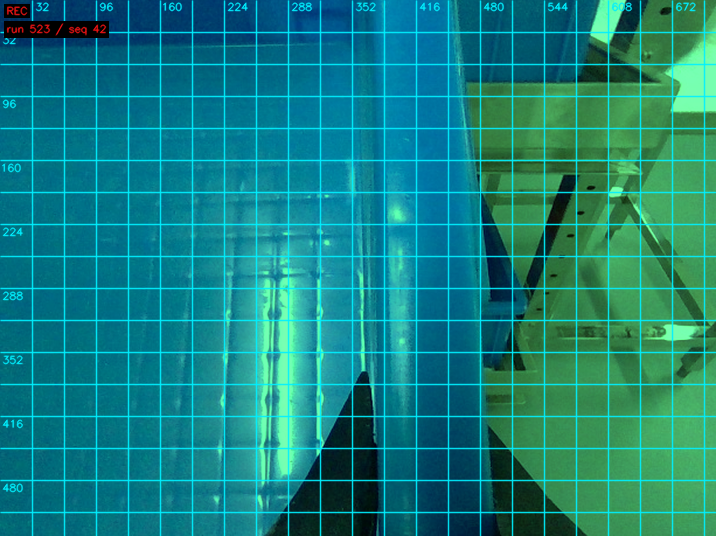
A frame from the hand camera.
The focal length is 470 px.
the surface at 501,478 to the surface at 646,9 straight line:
63.6 cm.
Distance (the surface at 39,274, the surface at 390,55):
23.4 cm.
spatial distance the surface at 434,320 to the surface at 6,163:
29.0 cm.
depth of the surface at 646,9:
52.2 cm.
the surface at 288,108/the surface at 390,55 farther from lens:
The surface at 288,108.
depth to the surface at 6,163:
26.1 cm.
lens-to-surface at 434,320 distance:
7.2 cm.
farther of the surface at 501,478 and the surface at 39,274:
The surface at 39,274.
